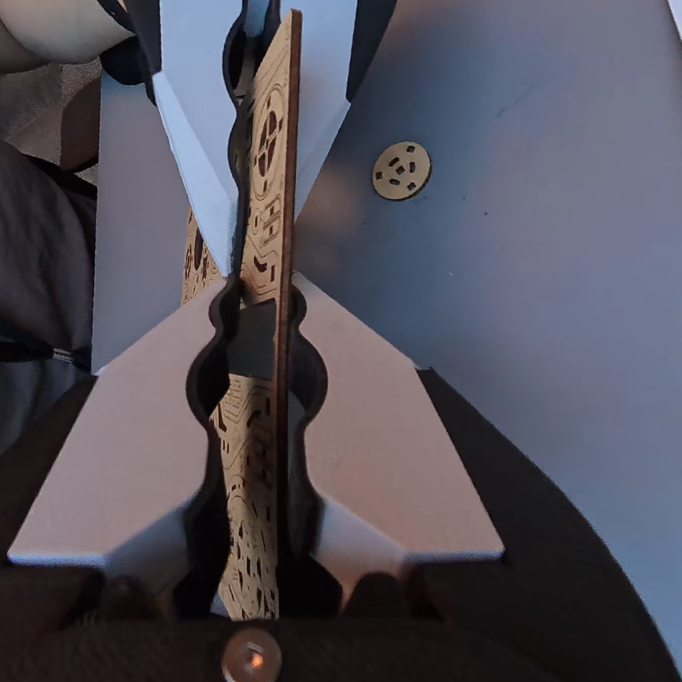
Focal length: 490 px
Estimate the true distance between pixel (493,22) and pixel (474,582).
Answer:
The distance is about 220 mm.
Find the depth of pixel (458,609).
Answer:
63 mm.
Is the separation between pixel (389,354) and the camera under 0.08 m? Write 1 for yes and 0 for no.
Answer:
0
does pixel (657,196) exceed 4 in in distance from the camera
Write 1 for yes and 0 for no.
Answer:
1
